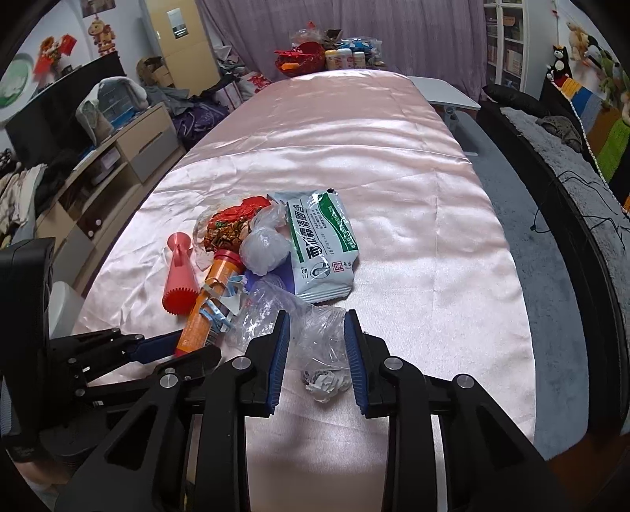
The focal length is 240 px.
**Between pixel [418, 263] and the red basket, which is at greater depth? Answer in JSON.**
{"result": "red basket"}

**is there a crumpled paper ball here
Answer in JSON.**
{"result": true}

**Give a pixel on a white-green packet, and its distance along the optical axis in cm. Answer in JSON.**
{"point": [322, 243], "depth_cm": 19.2}

